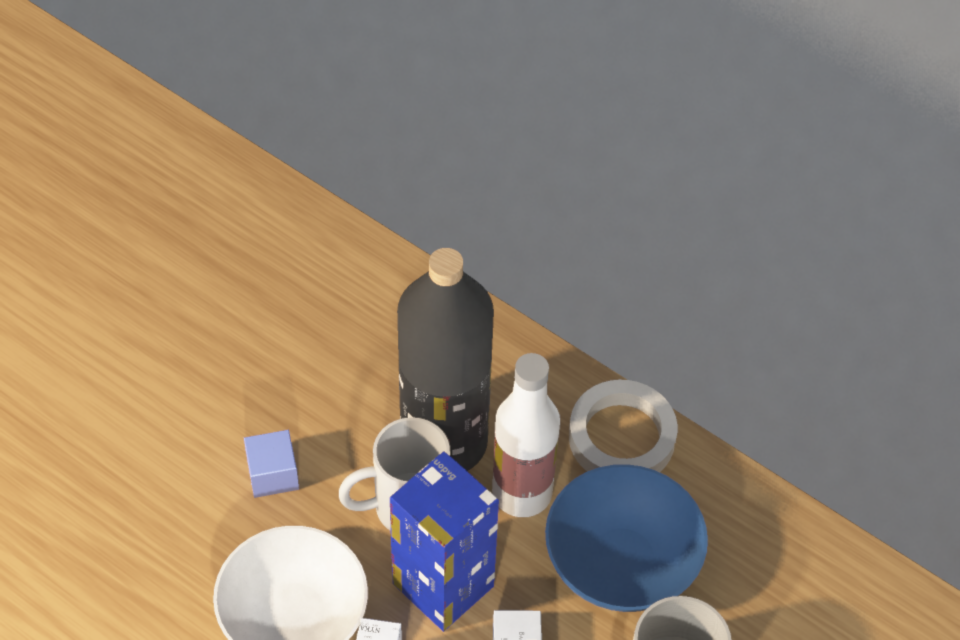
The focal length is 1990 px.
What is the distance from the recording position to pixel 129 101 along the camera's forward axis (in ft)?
7.332

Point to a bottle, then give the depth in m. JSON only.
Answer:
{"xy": [447, 355], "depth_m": 1.791}

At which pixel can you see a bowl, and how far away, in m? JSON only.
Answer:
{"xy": [290, 587], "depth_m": 1.907}

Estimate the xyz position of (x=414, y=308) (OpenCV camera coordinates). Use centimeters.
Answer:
(-5.9, -1.0, 178.2)

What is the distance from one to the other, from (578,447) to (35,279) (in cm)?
60.5

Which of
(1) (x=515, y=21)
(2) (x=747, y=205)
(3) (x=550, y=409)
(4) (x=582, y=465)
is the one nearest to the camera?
(3) (x=550, y=409)

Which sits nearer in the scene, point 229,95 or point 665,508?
point 665,508

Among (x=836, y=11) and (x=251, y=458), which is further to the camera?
(x=836, y=11)

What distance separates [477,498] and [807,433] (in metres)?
1.390

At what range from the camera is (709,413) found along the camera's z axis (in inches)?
121.14

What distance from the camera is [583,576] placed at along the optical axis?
1.915m

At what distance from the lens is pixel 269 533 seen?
1.897 meters

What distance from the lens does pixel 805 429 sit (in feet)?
10.055

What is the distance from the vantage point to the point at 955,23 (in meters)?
3.527

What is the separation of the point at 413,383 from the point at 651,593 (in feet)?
1.009

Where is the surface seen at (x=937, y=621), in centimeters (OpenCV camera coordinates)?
(43.8, 28.8, 190.5)

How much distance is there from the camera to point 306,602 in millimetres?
1898

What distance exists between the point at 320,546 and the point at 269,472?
89 millimetres

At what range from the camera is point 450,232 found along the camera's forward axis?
3256 millimetres
